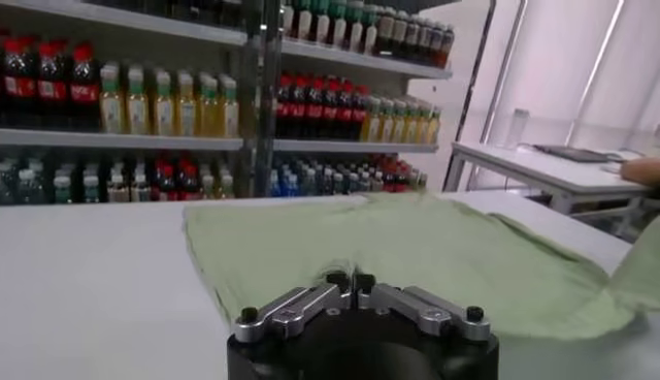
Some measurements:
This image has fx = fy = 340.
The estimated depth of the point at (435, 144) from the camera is 66.6 inches.
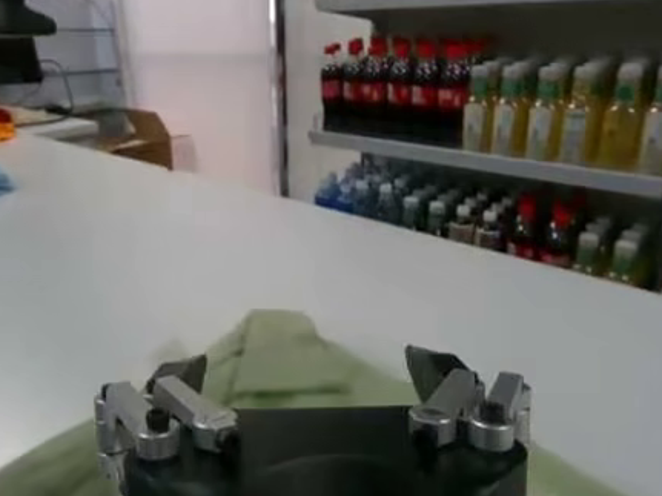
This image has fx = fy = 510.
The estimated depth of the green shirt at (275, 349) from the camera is 14.5 inches.
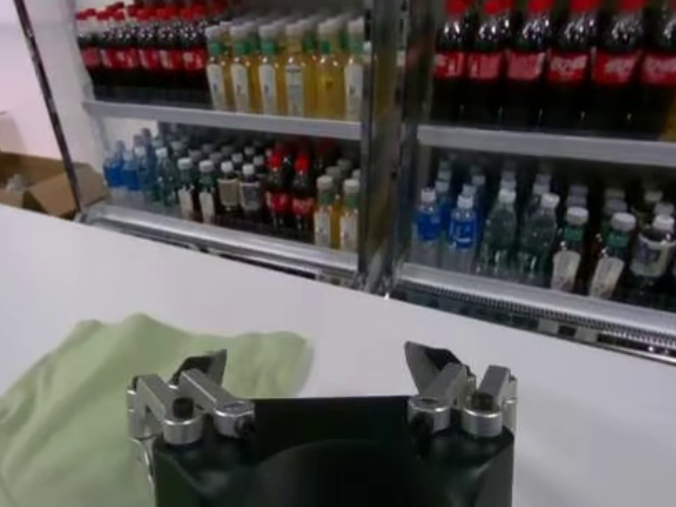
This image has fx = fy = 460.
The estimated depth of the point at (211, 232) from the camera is 49.4 inches.
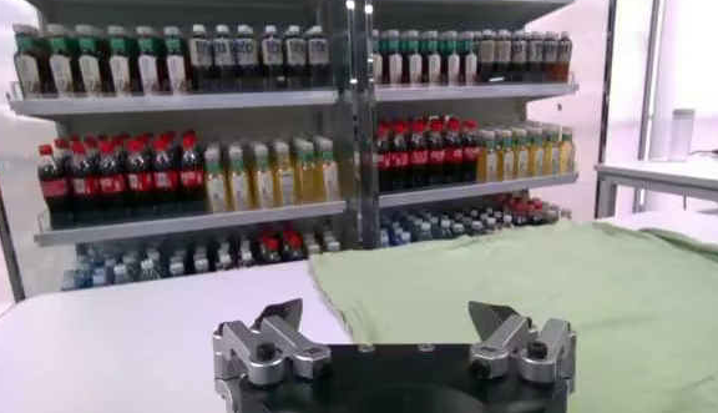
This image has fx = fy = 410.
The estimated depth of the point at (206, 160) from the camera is 49.0 inches.
